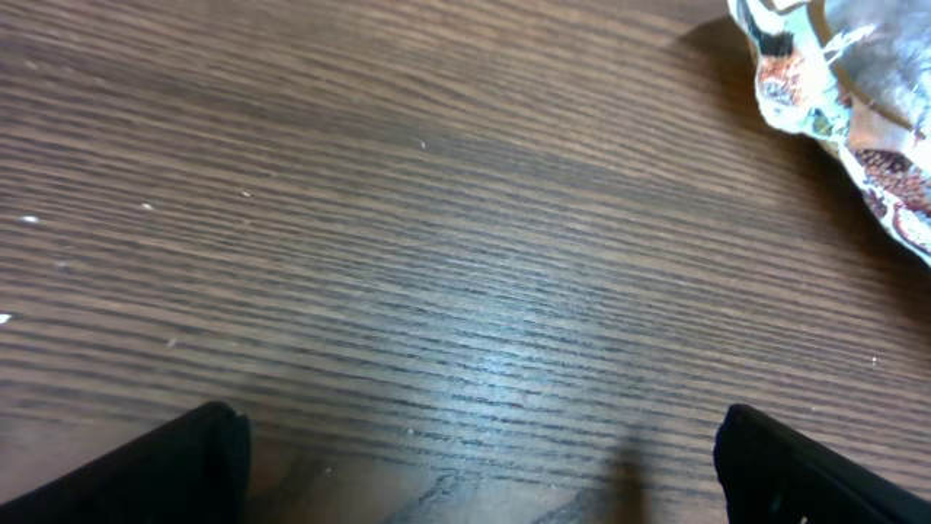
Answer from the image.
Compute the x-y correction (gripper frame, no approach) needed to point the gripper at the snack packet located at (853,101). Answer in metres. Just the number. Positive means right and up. [0.128, 0.052]
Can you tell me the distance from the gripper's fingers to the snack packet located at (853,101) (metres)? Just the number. 0.166
